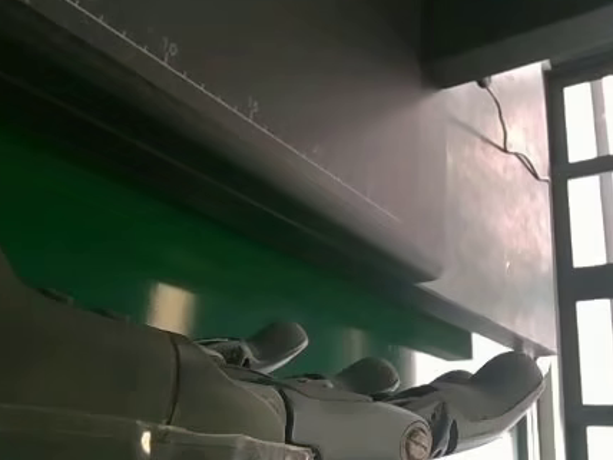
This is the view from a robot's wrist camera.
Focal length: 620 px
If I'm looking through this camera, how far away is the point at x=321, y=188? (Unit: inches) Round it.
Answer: ~13 inches
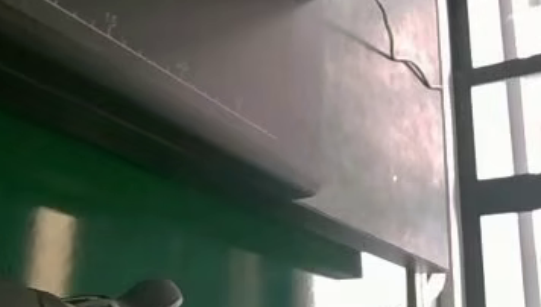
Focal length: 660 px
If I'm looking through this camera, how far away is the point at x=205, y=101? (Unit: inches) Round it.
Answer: ~14 inches
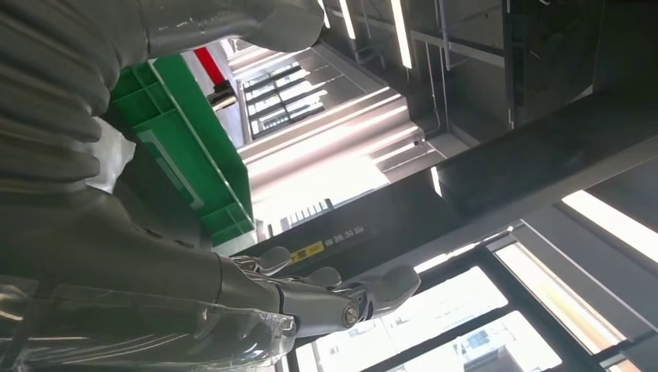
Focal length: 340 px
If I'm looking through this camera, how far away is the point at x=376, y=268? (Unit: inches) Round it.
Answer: ~16 inches
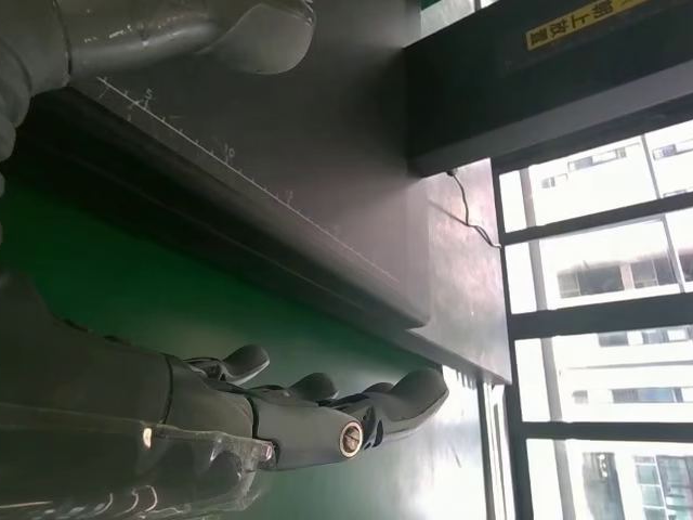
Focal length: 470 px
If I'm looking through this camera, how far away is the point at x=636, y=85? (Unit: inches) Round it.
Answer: ~13 inches
